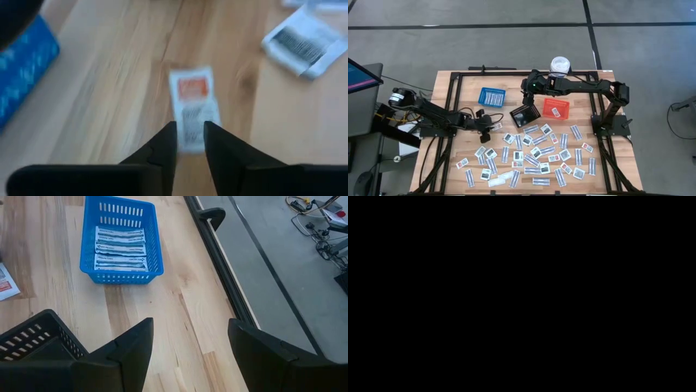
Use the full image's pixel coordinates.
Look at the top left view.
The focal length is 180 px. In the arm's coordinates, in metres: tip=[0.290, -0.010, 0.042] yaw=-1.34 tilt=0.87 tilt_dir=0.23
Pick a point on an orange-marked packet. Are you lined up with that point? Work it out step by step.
Orange-marked packet: pixel (191, 106)
Spot straight below the gripper: (190, 136)
Error right in the picture ≈ 0.002 m
Error up in the picture ≈ 0.022 m
Picture right, in the arm's axes = (cos(yaw), sin(yaw)) = (cos(-1.34), sin(-1.34)) = (0.229, -0.973)
Picture up, in the arm's axes = (-sin(yaw), cos(yaw)) = (0.973, 0.229)
Move = error right × picture right + error up × picture up = 0.002 × (0.229, -0.973) + 0.022 × (0.973, 0.229) = (0.022, 0.003) m
New position = tip + move = (0.290, -0.010) + (0.022, 0.003) = (0.312, -0.007) m
Distance to move = √(0.022² + 0.003²) = 0.022 m
Lined up (within 0.02 m)? 0.022 ≥ 0.02, so no
